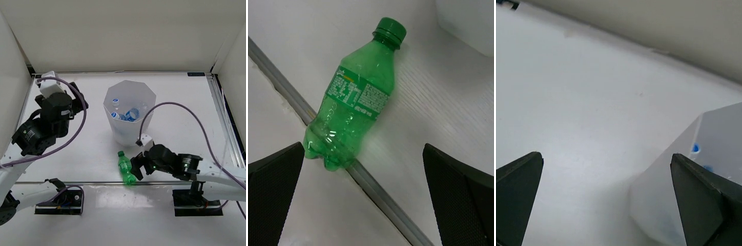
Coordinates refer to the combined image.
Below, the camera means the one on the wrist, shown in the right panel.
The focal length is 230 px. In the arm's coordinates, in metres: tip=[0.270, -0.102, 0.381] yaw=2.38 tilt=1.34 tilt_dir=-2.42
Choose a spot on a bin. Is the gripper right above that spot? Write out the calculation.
Bin: at (736, 165)
Going straight down, the gripper lands at: (551, 214)
Offset right in the image ~ 0.290 m
Offset up in the image ~ 0.071 m
Image right, in the arm's axes = (cos(yaw), sin(yaw)) = (cos(2.38), sin(2.38)) = (-0.724, 0.690)
Image up, in the arm's axes = (-sin(yaw), cos(yaw)) = (-0.690, -0.724)
Move = offset right * image right + offset up * image up = 0.290 * (-0.724, 0.690) + 0.071 * (-0.690, -0.724) = (-0.259, 0.149) m
Goal = tip + move = (0.270, -0.102) + (-0.259, 0.149) = (0.011, 0.047) m
Length of the move = sqrt((-0.259)**2 + 0.149**2) = 0.299 m
Lined up (within 0.02 m)? 0.299 >= 0.02, so no
